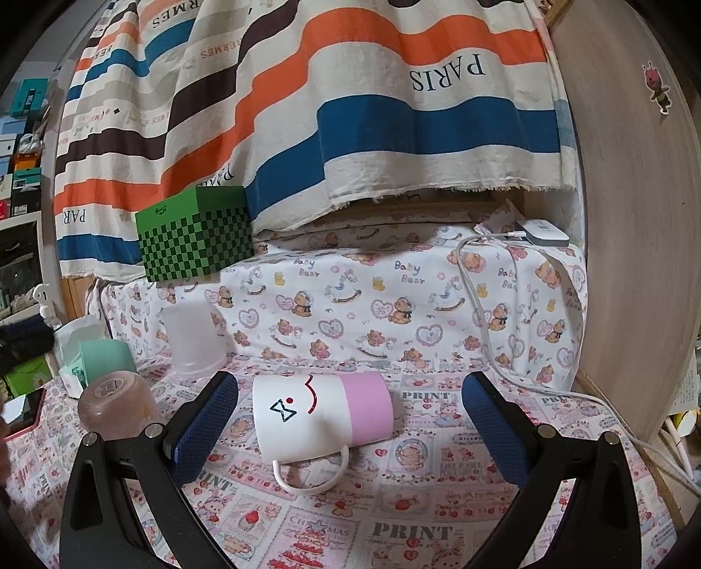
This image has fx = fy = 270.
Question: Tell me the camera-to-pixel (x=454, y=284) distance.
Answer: approx. 0.314 m

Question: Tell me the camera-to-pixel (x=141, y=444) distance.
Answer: approx. 0.054 m

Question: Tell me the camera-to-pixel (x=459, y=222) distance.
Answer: approx. 0.409 m

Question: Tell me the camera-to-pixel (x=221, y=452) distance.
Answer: approx. 0.209 m

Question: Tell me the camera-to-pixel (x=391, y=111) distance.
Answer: approx. 0.235 m

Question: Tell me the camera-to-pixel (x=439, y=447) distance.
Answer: approx. 0.202 m

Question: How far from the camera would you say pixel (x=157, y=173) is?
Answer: approx. 0.435 m

